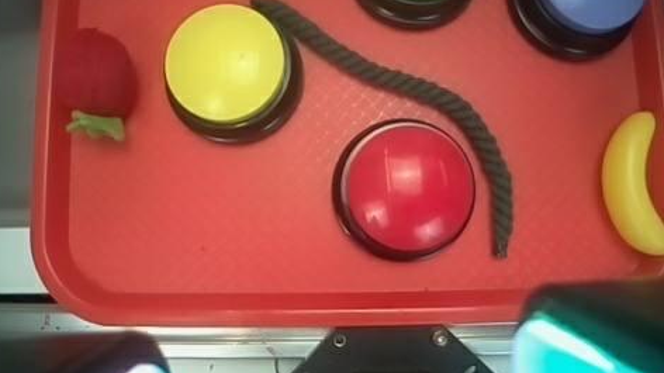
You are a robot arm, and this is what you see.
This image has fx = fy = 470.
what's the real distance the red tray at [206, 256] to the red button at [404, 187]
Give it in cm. 12.7 centimetres.
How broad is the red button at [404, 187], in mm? 79 millimetres.
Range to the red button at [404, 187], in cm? 25.0 centimetres.
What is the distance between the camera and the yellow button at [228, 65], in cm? 25.5 centimetres.
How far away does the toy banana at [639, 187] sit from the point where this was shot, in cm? 26.3 centimetres.
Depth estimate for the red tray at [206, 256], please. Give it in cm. 28.0 centimetres.
